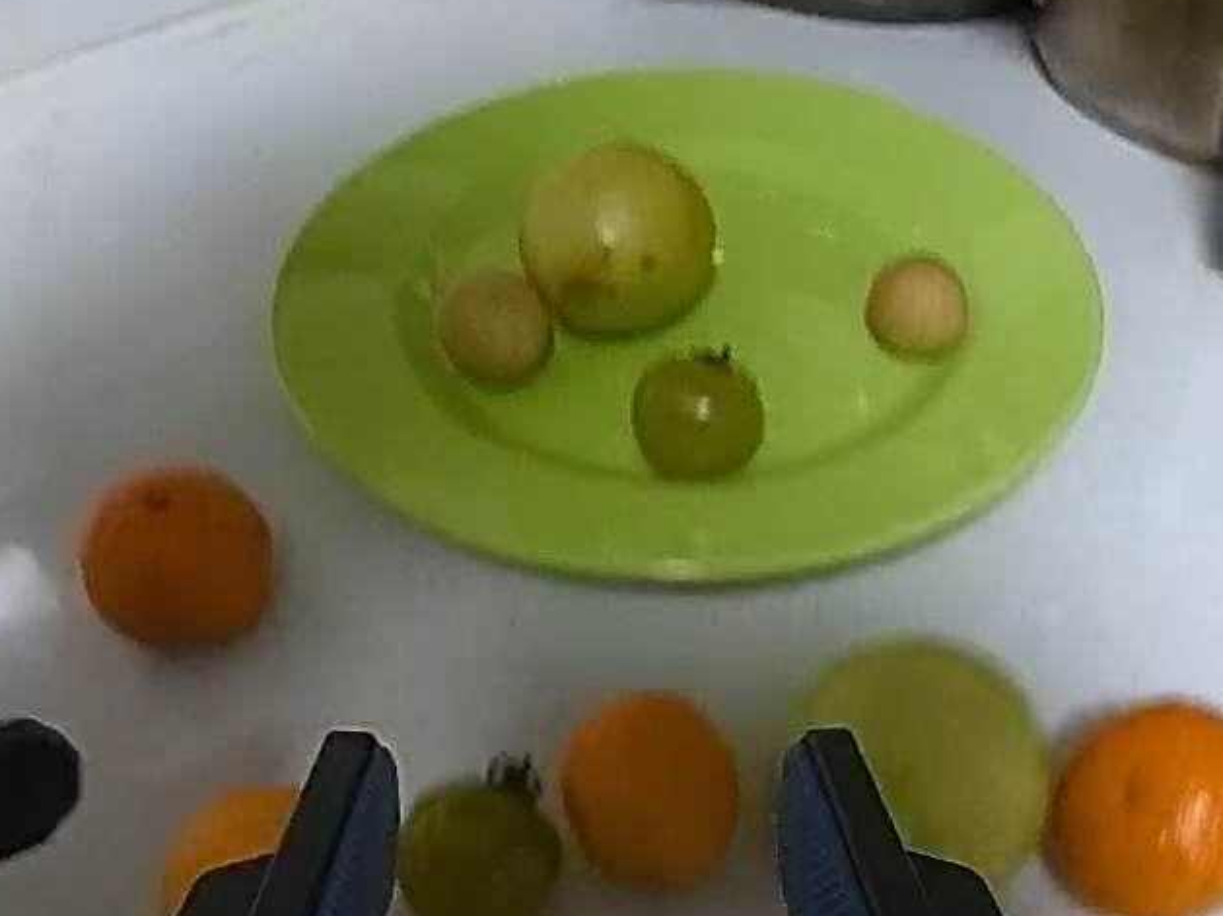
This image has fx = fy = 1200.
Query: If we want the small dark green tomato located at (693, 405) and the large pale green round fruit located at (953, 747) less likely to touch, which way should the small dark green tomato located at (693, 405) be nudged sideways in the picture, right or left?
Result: left
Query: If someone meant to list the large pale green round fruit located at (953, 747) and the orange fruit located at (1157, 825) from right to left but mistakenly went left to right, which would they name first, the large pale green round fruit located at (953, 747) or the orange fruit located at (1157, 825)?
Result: the large pale green round fruit
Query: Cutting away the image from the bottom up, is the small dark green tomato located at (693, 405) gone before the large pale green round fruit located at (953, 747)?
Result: no
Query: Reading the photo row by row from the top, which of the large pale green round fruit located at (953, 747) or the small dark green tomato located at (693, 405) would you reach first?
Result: the small dark green tomato
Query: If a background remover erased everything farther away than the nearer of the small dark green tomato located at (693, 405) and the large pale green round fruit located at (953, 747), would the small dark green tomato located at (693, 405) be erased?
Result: yes
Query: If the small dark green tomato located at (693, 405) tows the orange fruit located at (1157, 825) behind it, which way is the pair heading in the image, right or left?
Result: left
